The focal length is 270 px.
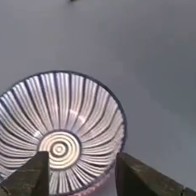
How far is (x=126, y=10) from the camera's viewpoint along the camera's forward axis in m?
0.400

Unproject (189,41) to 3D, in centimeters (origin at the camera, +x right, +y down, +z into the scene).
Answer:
(10.7, -6.7, 35.0)

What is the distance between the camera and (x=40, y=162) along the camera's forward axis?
9.1 centimetres

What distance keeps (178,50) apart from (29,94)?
0.613 feet

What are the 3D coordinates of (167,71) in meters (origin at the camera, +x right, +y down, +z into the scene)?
(0.074, -0.028, 0.319)

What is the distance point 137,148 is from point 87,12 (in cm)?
23.0

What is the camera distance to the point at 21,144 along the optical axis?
0.249 m

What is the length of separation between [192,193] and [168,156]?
18.0cm

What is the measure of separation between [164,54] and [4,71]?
0.195 meters

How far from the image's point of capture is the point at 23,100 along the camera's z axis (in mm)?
255

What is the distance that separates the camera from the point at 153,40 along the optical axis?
356 millimetres

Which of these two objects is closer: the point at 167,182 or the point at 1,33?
the point at 167,182

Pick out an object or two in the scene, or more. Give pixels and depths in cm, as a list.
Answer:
- small grey-blue striped bowl (54, 141): 25.5 cm

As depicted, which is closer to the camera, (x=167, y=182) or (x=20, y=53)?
(x=167, y=182)

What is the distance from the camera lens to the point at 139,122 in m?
0.274

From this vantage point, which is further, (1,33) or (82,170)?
(1,33)

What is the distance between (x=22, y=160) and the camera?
9.47 inches

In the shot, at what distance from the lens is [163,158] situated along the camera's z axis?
9.74 inches
